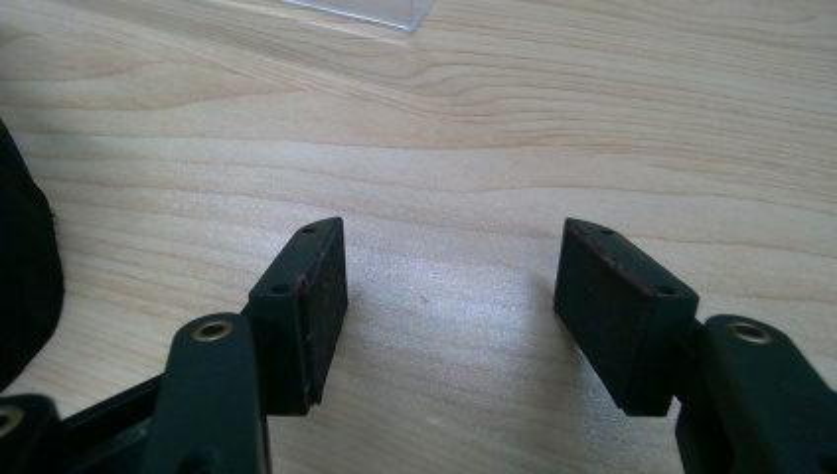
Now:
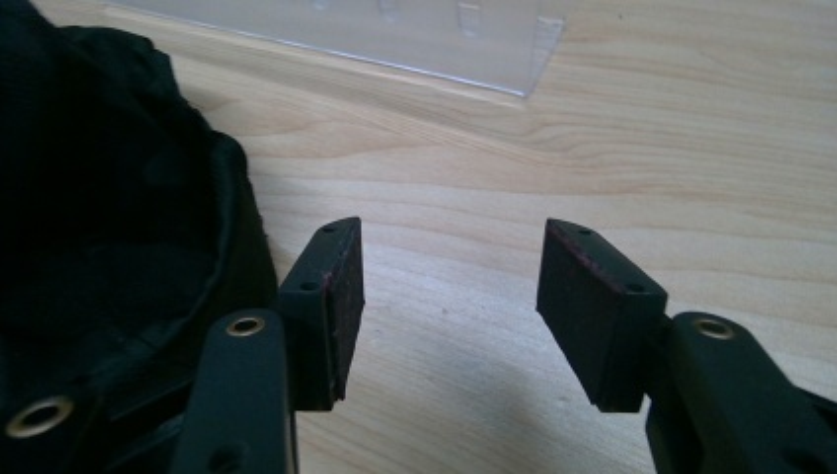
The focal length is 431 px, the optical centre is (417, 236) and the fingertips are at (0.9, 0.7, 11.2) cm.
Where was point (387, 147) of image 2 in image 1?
[235, 94]
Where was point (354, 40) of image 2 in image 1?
out of view
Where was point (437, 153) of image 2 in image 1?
[297, 101]
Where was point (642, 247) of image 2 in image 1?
[541, 211]
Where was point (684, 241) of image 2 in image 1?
[589, 202]
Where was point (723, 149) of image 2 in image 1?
[635, 92]
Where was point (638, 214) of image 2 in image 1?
[538, 170]
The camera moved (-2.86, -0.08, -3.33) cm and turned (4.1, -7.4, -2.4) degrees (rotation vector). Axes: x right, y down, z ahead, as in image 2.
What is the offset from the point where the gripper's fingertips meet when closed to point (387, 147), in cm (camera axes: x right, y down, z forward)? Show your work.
In image 1: (235, 94)
Lens distortion: small
Without the rotation = (235, 94) rotated by (-4.1, 7.4, 2.4) degrees = (305, 127)
Parallax in x = 305 - 387 = -82 px
Pixels from centre = 305 - 417 = -112 px
Depth = (focal length · move right - pixels from centre · move ahead) / parallax = (431 · (-2.86) - (-112) · (-3.33)) / (-82) = (-1232.66 - 372.96) / (-82) = -1605.62 / (-82) = 19.6 cm
Right of the camera = (x - centre x) · depth / focal length = (387 - 417) · 19.6 / 431 = -1.4 cm
Down from the camera = (y - centre y) · depth / focal length = (147 - 236) · 19.6 / 431 = -4.0 cm
Offset = (right, down, depth) - fingertips = (-1.4, -4.0, 19.6) - (0.9, 0.7, 11.2) = (-2.3, -4.7, 8.4) cm
If I closed now, would that point be between the fingertips? no
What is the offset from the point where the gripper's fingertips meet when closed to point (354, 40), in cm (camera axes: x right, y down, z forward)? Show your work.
In image 1: out of view, so can't triangulate
Depth by eye ≈ 22.6 cm
Right of the camera = (x - centre x) · depth / focal length = (354 - 417) · 22.6 / 431 = -3.3 cm
Down from the camera = (y - centre y) · depth / focal length = (40 - 236) · 22.6 / 431 = -10.3 cm
Offset = (right, down, depth) - fingertips = (-3.3, -10.3, 22.6) - (0.9, 0.7, 11.2) = (-4.2, -11.0, 11.4) cm
If I closed now, would that point be between the fingertips? no
